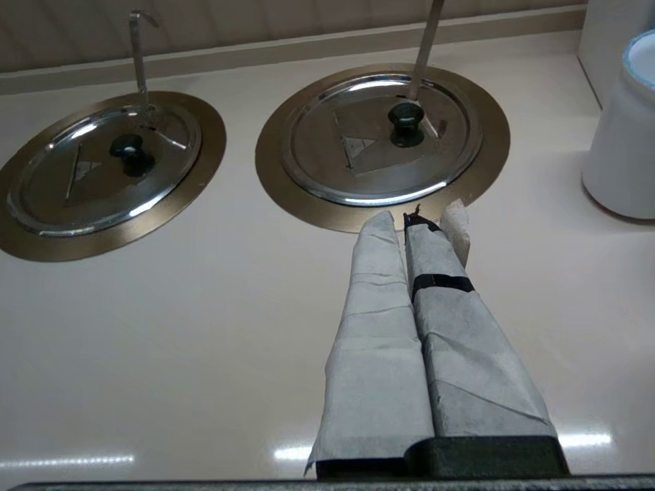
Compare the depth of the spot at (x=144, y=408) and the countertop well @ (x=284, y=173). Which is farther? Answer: countertop well @ (x=284, y=173)
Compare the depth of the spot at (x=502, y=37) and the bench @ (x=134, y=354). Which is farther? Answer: spot at (x=502, y=37)
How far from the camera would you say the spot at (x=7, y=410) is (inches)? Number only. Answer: 14.7
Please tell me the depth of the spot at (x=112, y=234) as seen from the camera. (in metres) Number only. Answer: 0.479
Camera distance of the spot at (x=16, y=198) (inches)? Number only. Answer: 21.3
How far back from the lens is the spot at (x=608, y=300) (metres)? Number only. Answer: 0.343
